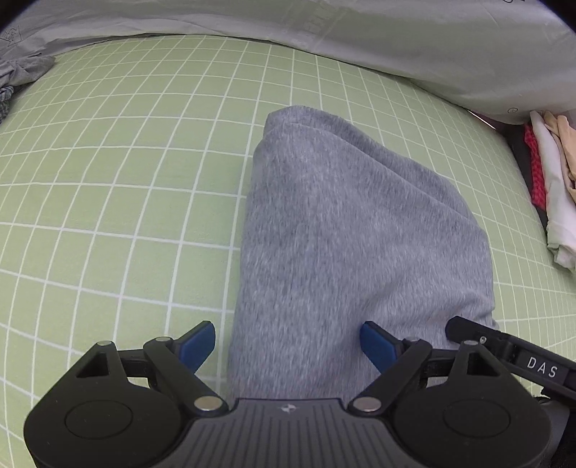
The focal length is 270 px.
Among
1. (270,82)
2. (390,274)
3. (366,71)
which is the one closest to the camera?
(390,274)

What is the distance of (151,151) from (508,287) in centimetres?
42.5

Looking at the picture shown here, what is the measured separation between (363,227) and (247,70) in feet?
0.919

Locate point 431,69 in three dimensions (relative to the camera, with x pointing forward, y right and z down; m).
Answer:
(0.330, 0.253, -0.338)

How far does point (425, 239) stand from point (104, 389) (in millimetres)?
214

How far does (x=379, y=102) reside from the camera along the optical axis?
1.048ft

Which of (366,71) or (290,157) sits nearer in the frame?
(290,157)

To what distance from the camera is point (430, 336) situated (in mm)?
174

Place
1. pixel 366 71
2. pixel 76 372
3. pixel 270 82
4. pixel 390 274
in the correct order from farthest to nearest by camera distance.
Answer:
pixel 366 71 → pixel 270 82 → pixel 390 274 → pixel 76 372

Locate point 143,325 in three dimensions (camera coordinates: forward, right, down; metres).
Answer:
(0.157, -0.096, 0.042)

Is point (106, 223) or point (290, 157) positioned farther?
point (106, 223)

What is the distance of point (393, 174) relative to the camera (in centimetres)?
17.7

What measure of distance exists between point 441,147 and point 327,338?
0.344 m

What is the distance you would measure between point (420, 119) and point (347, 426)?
424 mm

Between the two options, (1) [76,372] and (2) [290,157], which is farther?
(2) [290,157]

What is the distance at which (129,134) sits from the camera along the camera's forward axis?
210mm

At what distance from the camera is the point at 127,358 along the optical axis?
0.263 ft

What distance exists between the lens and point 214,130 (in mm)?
231

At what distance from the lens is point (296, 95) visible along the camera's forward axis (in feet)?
0.917

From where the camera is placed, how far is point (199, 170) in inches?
8.28

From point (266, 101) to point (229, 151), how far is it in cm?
9.4

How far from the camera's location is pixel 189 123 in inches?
8.98

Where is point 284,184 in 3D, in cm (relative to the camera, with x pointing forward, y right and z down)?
(14.1, -0.2, -4.2)
